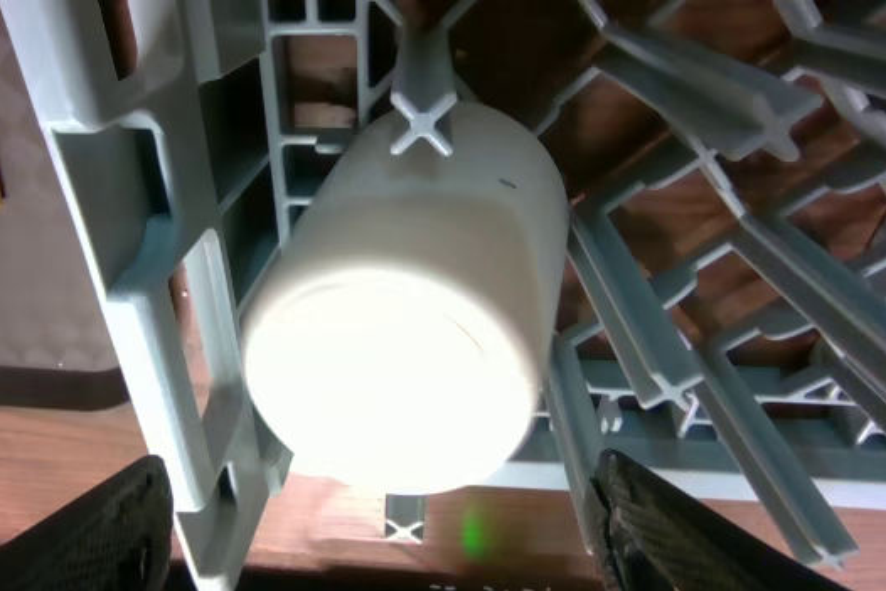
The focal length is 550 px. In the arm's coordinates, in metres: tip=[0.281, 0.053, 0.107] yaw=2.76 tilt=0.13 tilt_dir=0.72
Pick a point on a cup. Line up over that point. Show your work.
Cup: at (401, 303)
Spot straight below the gripper: (375, 424)
Error right in the picture ~ 0.004 m
Error up in the picture ~ 0.028 m
Picture right, in the arm's axes = (cos(yaw), sin(yaw)) = (cos(2.76), sin(2.76)) = (-0.928, 0.372)
Picture up, in the arm's axes = (-sin(yaw), cos(yaw)) = (-0.372, -0.928)
Move = error right * picture right + error up * picture up = 0.004 * (-0.928, 0.372) + 0.028 * (-0.372, -0.928) = (-0.014, -0.024) m
Goal = tip + move = (0.281, 0.053) + (-0.014, -0.024) = (0.267, 0.029) m
Distance to move = sqrt((-0.014)**2 + (-0.024)**2) = 0.028 m
Already lined up (within 0.02 m)? 0.028 >= 0.02, so no
